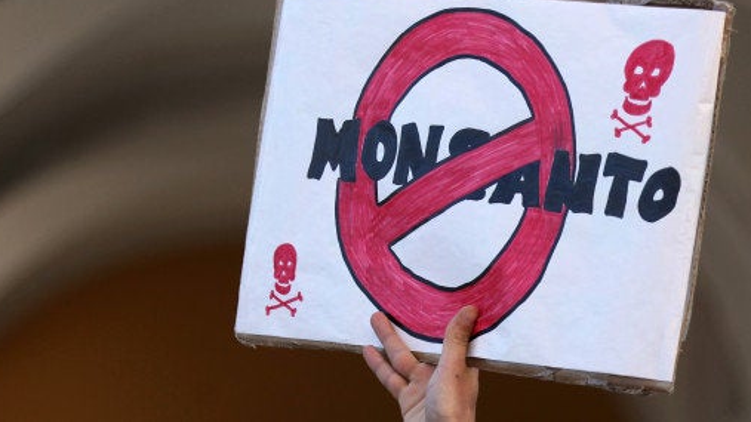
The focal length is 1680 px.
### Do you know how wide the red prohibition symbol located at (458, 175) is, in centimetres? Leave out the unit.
19.2

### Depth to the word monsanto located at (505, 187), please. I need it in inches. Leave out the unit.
58.7

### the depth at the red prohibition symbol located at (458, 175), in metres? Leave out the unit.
1.502

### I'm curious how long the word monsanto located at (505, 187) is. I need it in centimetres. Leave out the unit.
32.6

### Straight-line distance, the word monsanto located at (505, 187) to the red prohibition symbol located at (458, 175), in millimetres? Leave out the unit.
44

